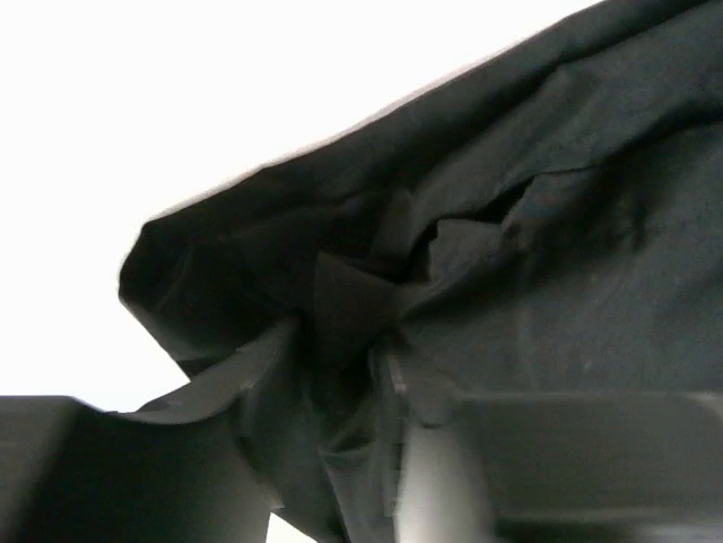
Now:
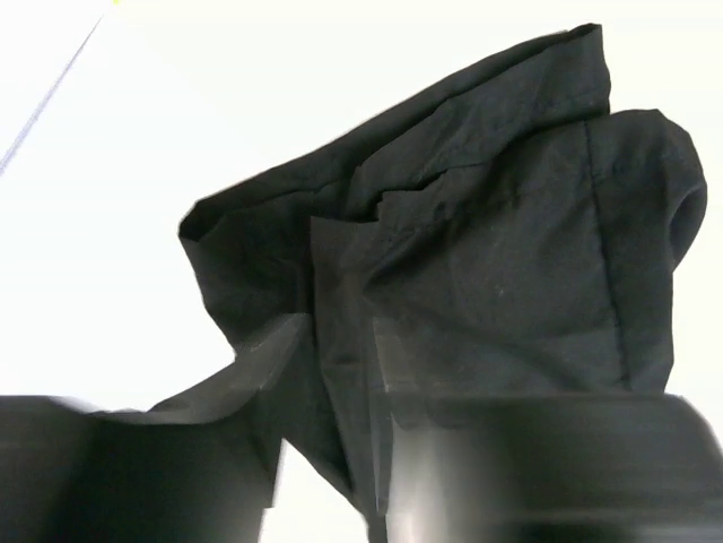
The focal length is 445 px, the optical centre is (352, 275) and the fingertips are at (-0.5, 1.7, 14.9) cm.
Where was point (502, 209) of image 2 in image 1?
[613, 249]
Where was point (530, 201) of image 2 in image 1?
[663, 241]
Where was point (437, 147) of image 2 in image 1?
[530, 147]
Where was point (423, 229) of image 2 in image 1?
[482, 259]
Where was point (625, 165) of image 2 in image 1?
out of view
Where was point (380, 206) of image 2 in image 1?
[432, 246]
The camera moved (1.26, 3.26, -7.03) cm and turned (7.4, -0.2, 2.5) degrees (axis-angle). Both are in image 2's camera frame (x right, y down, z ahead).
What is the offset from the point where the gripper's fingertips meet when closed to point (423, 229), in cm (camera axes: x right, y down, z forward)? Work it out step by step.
Same point in image 1: (482, 259)
Lens distortion: small
Corrected for the turn = (482, 259) rotated by (-7.4, 0.2, -2.5) degrees = (484, 311)
Disparity in y = 311 − 229 = 82 px
Pixels from centre = 311 − 275 = 36 px
Depth = (focal length × move down − pixels from centre × move ahead) ÷ disparity = (445 × 3.26 − 36 × (-7.03)) ÷ 82 = (1450.7 − (-253.08)) ÷ 82 = 1703.78 ÷ 82 = 20.8 cm
Right of the camera = (x − centre x) × depth ÷ focal length = (423 − 352) × 20.8 ÷ 445 = 3.3 cm
Down from the camera = (y − centre y) × depth ÷ focal length = (229 − 275) × 20.8 ÷ 445 = -2.2 cm
From the fingertips = (right, down, depth) − fingertips = (3.3, -2.2, 20.8) − (-0.5, 1.7, 14.9) = (3.8, -3.9, 5.9) cm
Between the fingers? no
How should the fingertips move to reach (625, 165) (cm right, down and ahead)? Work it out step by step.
Same point in image 1: out of view, so can't triangulate
Depth ≈ 19.4 cm
Right of the camera = (x − centre x) × depth ÷ focal length = (625 − 352) × 19.4 ÷ 445 = 11.9 cm
Down from the camera = (y − centre y) × depth ÷ focal length = (165 − 275) × 19.4 ÷ 445 = -4.8 cm
From the fingertips = (right, down, depth) − fingertips = (11.9, -4.8, 19.4) − (-0.5, 1.7, 14.9) = (12.4, -6.5, 4.5) cm
Between the fingers? no
